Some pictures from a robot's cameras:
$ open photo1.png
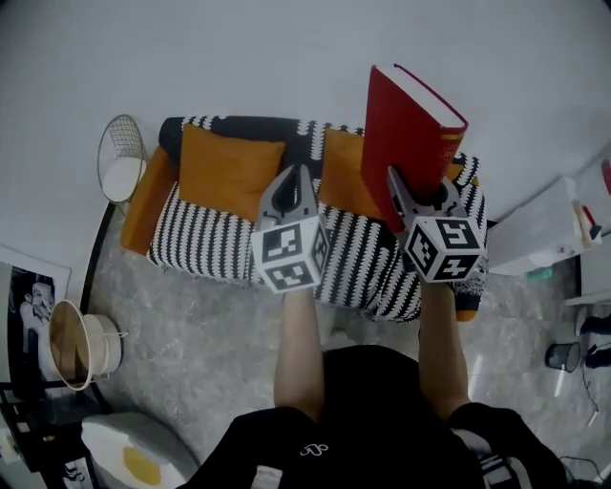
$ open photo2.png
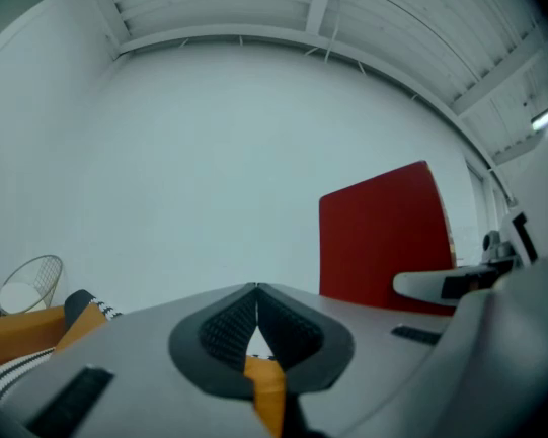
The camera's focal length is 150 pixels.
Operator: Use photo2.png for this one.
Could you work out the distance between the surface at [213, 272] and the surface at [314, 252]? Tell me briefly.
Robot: Somewhere around 445 mm.
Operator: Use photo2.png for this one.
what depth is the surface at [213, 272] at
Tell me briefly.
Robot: 601 mm.
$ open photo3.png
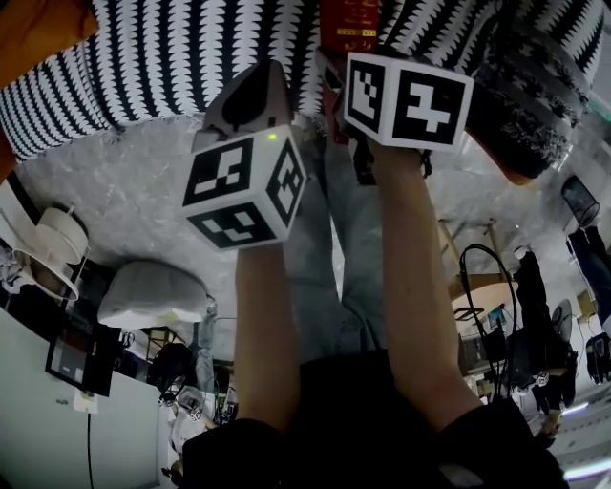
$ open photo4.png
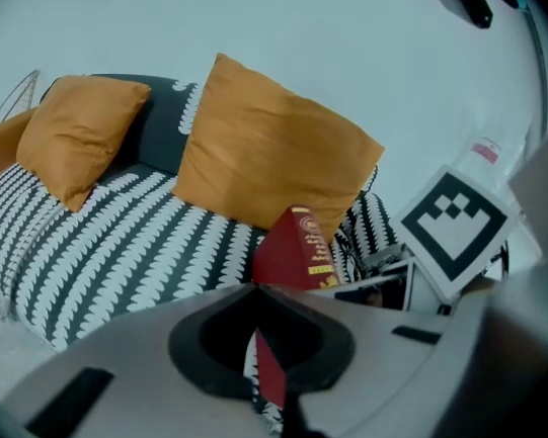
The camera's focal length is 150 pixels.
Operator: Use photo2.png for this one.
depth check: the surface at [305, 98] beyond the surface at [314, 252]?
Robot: Yes
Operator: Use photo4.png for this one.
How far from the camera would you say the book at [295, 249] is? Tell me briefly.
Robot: Close to 191 mm.
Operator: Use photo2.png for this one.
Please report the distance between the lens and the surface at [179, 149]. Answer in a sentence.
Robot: Its depth is about 656 mm.
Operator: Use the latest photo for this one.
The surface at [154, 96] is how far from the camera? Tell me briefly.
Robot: Around 288 mm.
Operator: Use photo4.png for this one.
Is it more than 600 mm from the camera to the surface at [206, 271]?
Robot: No
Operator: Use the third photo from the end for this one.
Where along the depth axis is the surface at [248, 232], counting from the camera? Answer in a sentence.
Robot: It's roughly 649 mm from the lens.
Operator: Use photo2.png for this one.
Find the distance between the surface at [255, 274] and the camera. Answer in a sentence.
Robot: It's about 623 mm away.
